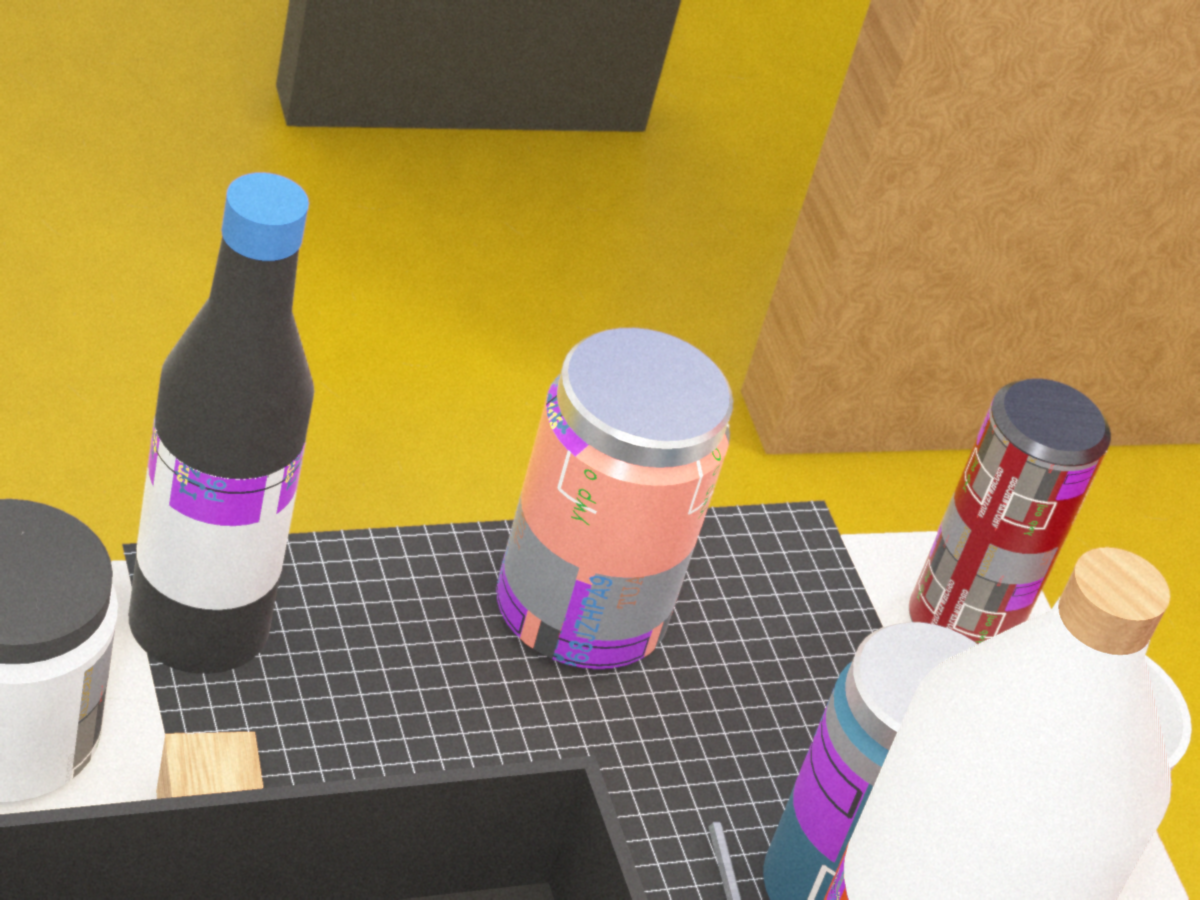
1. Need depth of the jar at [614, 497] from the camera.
110.0 cm, roughly.
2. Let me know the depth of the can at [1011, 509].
I'd estimate 116.1 cm.
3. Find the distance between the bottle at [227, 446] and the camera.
Around 104.0 cm.
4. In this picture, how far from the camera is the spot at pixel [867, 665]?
The spot at pixel [867, 665] sits about 102.4 cm away.
